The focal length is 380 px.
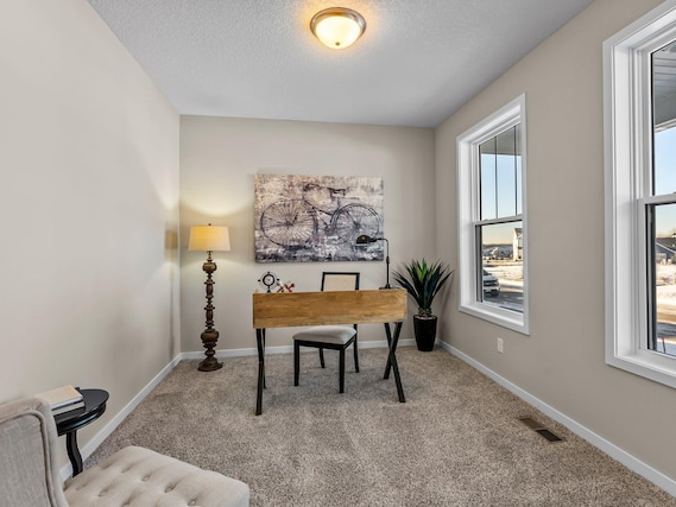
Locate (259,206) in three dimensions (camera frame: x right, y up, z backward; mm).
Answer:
(-839, 511, -4068)

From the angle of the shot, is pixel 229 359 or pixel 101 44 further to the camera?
pixel 229 359

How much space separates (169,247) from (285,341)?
5.12ft

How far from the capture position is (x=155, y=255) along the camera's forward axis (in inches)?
128

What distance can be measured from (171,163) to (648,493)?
418 cm

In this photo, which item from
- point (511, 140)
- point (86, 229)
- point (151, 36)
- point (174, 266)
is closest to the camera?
point (86, 229)

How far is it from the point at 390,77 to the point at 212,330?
284 cm

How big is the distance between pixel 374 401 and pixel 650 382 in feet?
5.46

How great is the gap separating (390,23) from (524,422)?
2.70 meters

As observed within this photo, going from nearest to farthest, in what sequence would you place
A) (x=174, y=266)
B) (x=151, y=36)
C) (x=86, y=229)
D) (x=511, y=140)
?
(x=86, y=229) < (x=151, y=36) < (x=511, y=140) < (x=174, y=266)

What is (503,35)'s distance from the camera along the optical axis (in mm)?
2476

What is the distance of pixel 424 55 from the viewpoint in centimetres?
274

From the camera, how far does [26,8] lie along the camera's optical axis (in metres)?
1.68

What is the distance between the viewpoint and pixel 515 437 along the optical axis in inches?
88.1

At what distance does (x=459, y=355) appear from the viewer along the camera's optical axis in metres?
3.82

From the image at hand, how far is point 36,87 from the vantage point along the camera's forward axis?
1.73 m

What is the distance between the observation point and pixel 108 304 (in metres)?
2.41

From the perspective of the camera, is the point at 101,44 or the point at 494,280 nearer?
the point at 101,44

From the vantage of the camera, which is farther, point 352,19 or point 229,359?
point 229,359

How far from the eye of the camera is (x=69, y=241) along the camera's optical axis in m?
1.98

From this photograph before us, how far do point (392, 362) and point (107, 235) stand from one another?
2.11 m

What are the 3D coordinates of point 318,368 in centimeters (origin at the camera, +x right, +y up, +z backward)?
(-18, -109, -356)

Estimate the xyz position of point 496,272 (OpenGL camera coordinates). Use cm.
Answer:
(148, -18, -349)
